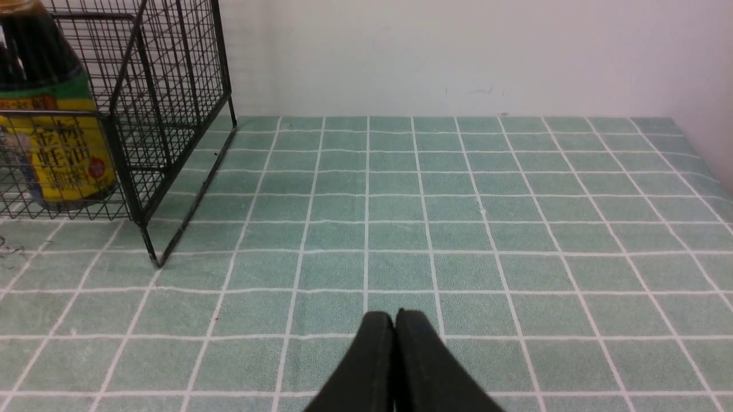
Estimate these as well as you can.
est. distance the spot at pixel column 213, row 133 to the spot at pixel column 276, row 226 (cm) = 18.5
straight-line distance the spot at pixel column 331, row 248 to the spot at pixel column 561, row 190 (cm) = 21.4
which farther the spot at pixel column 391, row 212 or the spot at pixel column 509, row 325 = spot at pixel column 391, row 212
